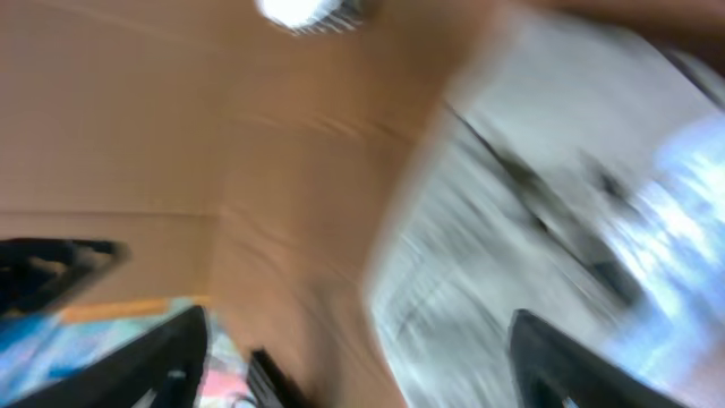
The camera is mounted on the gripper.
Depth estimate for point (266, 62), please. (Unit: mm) Close to 690 mm.
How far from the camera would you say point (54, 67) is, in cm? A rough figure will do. 67 cm, roughly.
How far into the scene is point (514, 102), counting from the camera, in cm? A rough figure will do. I'd estimate 24 cm.
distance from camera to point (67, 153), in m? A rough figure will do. Maybe 0.71 m.
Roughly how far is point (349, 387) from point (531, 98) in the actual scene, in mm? Estimated: 375 mm.
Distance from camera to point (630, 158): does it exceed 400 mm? no
